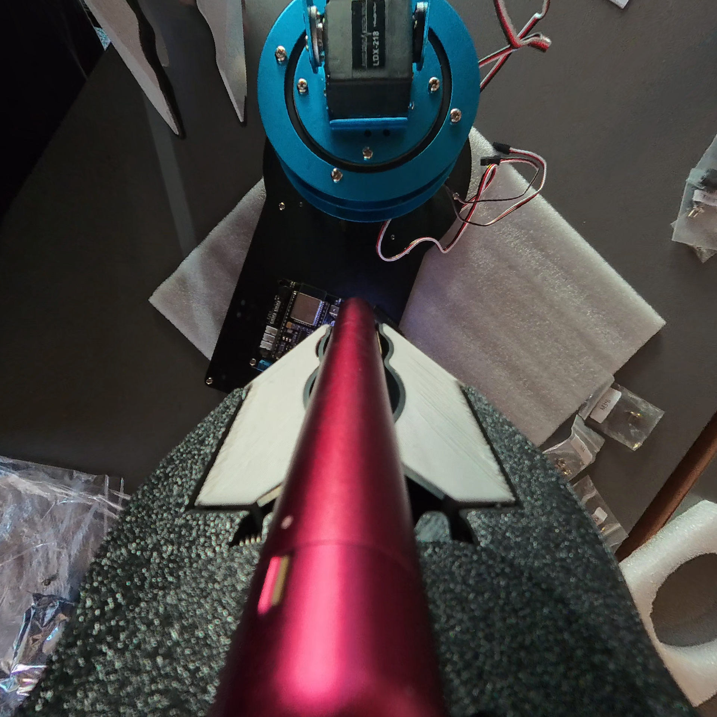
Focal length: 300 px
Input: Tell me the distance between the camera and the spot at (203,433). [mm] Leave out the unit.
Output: 79
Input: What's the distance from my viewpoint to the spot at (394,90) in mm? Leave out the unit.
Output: 142
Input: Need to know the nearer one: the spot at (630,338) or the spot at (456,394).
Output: spot at (456,394)
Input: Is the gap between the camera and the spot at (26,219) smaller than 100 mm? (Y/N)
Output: N.
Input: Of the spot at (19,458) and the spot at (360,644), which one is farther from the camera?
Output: spot at (19,458)
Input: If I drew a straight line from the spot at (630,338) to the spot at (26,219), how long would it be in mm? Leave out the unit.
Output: 503
